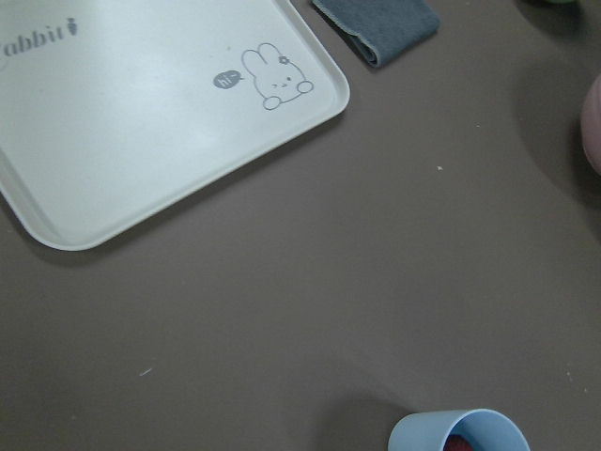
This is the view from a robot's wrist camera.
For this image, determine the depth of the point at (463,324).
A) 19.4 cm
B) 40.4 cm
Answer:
B
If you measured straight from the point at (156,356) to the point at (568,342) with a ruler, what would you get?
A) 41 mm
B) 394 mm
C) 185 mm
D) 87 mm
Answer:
B
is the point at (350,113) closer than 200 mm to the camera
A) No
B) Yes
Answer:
A
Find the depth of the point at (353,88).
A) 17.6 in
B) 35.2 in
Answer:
A
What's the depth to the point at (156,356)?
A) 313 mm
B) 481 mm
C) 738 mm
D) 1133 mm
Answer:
A
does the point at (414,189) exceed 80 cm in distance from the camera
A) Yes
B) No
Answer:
B
